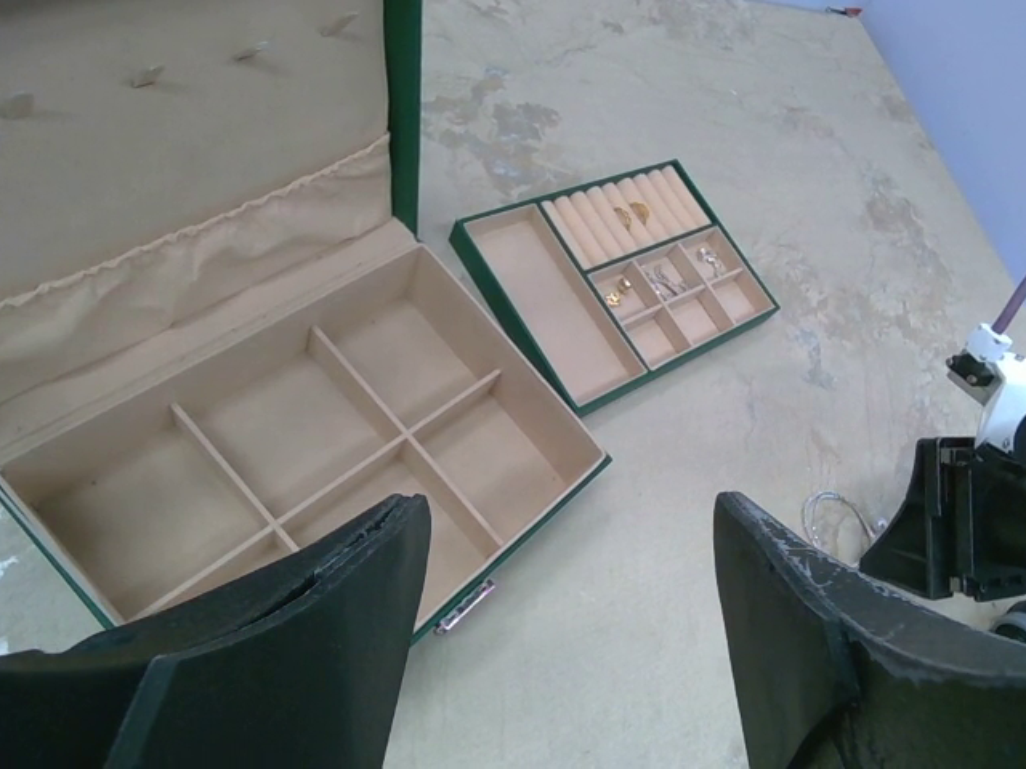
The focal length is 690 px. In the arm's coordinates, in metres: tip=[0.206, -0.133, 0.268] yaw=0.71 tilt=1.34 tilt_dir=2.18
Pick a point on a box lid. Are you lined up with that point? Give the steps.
Box lid: at (116, 124)
Spot straight below the gripper: (394, 650)
Error right in the picture ~ -0.143 m
Error up in the picture ~ 0.152 m
Picture right, in the arm's axes = (cos(yaw), sin(yaw)) = (cos(0.71), sin(0.71)) = (0.758, 0.652)
Picture up, in the arm's axes = (-sin(yaw), cos(yaw)) = (-0.652, 0.758)
Move = error right * picture right + error up * picture up = -0.143 * (0.758, 0.652) + 0.152 * (-0.652, 0.758) = (-0.207, 0.022) m
Target = tip + move = (0.206, -0.133) + (-0.207, 0.022) = (-0.001, -0.111) m
Distance to move = sqrt((-0.207)**2 + 0.022**2) = 0.208 m
Lined up (within 0.02 m)? 0.208 >= 0.02, so no
